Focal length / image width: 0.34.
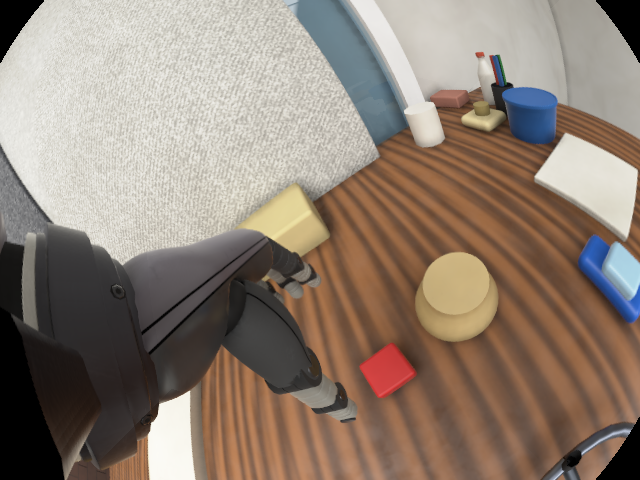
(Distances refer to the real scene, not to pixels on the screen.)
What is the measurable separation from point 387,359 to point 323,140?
1.834ft

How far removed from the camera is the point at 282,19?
35.6 cm

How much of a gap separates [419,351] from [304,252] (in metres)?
0.351

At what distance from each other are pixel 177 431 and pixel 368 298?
0.559 m

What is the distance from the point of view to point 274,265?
0.142 m

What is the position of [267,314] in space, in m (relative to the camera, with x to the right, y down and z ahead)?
(-0.019, 0.026, 0.074)

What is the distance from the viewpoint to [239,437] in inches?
11.06

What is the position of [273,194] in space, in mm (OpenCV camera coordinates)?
(-139, -136, 639)

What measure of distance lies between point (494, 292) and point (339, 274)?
0.946ft

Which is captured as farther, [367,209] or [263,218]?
[263,218]

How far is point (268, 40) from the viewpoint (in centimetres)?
38.6

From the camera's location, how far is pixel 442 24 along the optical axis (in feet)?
1.651

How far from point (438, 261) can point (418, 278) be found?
0.228ft

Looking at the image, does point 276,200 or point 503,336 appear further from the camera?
point 276,200

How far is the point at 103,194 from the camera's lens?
1.481ft

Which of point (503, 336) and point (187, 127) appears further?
point (187, 127)

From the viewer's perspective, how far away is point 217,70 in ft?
1.306

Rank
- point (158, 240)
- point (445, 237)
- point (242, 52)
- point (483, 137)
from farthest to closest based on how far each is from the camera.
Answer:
1. point (158, 240)
2. point (483, 137)
3. point (242, 52)
4. point (445, 237)

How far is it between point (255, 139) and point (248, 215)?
23.4cm

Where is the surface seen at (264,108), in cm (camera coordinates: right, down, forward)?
(-14.5, -34.4, 49.3)

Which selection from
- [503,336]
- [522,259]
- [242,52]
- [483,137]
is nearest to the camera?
[503,336]

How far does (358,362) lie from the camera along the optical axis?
297 mm

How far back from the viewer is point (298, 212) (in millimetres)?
500
